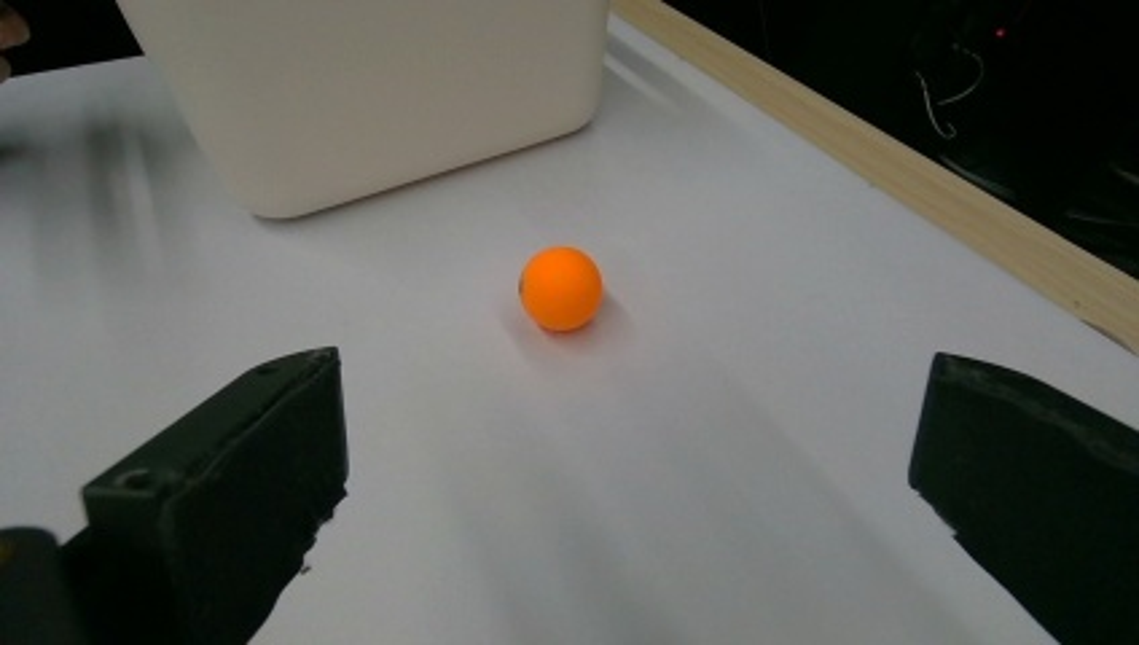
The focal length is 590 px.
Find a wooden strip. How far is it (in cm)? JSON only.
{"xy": [944, 189], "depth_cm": 39.2}
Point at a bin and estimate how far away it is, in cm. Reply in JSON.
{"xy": [377, 92], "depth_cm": 30.6}
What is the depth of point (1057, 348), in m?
0.28
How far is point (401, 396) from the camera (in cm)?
26.4
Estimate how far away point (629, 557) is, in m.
0.22
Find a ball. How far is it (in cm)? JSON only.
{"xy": [562, 286], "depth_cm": 26.6}
